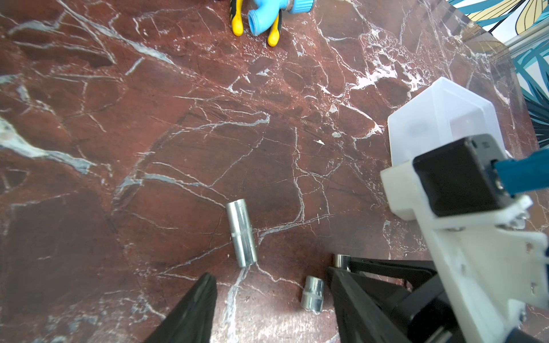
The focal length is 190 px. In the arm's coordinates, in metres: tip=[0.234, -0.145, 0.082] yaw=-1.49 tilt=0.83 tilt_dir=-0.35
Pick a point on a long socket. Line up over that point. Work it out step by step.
Long socket: at (241, 233)
Spot straight below the gripper: (242, 260)
Offset right in the picture ≈ -0.002 m
Offset up in the picture ≈ 0.018 m
Picture right, in the arm's axes = (cos(yaw), sin(yaw)) = (cos(-1.49), sin(-1.49)) = (0.081, -0.997)
Picture up, in the arm's axes = (-sin(yaw), cos(yaw)) = (0.997, 0.081)
Move = offset right × picture right + offset up × picture up = -0.002 × (0.081, -0.997) + 0.018 × (0.997, 0.081) = (0.018, 0.003) m
New position = tip + move = (0.234, -0.145) + (0.018, 0.003) = (0.252, -0.142) m
Length of the move = √(0.018² + 0.003²) = 0.018 m
Lined up before the move (within 0.02 m)? 0.018 < 0.02, so yes
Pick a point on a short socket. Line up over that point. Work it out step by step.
Short socket: at (312, 294)
Spot straight below the gripper: (242, 260)
Offset right in the picture ≈ 0.061 m
Offset up in the picture ≈ -0.028 m
Picture right, in the arm's axes = (cos(yaw), sin(yaw)) = (cos(-1.49), sin(-1.49)) = (0.081, -0.997)
Picture up, in the arm's axes = (-sin(yaw), cos(yaw)) = (0.997, 0.081)
Move = offset right × picture right + offset up × picture up = 0.061 × (0.081, -0.997) + (-0.028) × (0.997, 0.081) = (-0.023, -0.063) m
New position = tip + move = (0.234, -0.145) + (-0.023, -0.063) = (0.211, -0.208) m
Length of the move = √((-0.023)² + (-0.063)²) = 0.067 m
Lined up before the move (within 0.02 m)? 0.067 ≥ 0.02, so no
